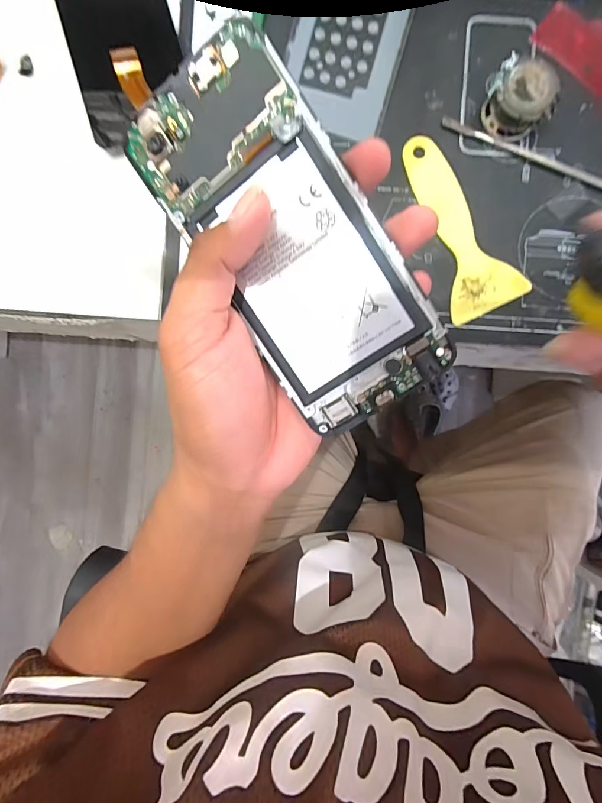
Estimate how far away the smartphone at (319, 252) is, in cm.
16.7
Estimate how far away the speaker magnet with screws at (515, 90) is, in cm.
24.5
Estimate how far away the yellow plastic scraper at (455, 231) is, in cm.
26.0
